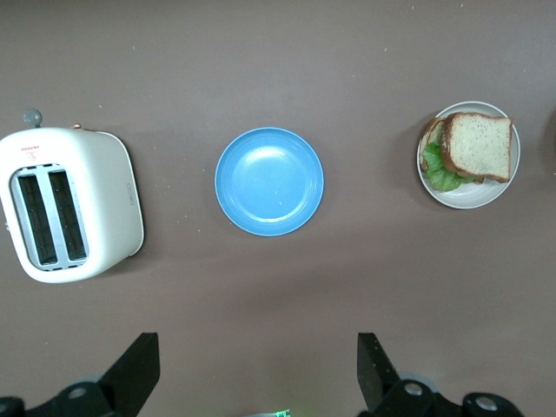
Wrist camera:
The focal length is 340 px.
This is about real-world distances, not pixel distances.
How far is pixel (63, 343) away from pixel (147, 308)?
18.4 cm

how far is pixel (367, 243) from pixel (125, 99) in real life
52.8 cm

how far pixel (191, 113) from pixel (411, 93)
41.0 cm

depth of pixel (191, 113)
61.5 cm

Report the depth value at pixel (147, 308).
66.6 cm

